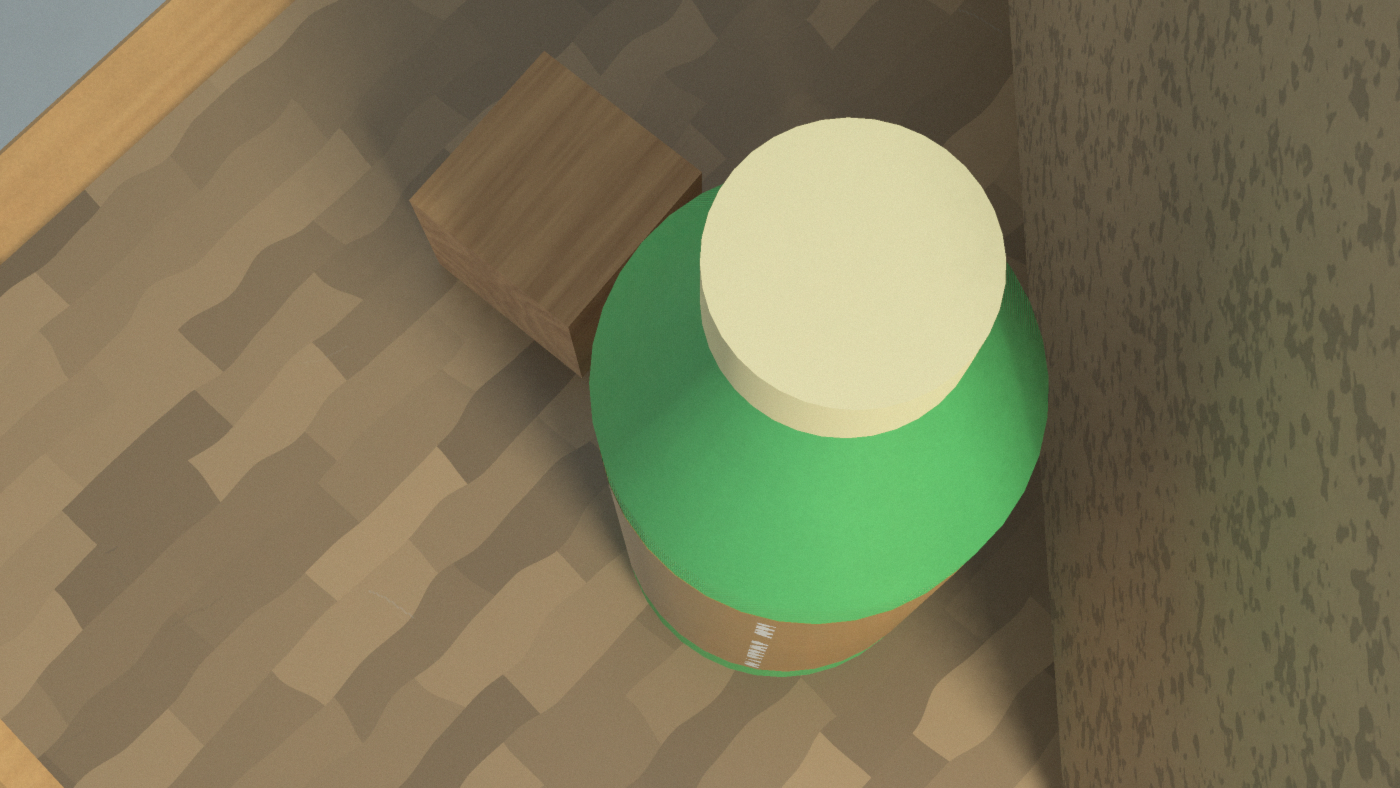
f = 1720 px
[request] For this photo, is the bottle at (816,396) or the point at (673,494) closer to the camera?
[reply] The bottle at (816,396).
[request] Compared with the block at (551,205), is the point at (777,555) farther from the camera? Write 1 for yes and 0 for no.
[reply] 0
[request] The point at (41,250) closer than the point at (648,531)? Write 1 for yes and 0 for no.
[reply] 0
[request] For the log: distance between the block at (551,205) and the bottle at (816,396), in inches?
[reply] About 5.7 inches.
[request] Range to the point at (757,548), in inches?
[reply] About 7.9 inches.
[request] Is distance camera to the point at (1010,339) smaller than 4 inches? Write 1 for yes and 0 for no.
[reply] 0
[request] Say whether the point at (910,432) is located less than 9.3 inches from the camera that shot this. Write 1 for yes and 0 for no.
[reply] 1
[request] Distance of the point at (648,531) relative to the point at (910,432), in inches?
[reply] About 1.6 inches.
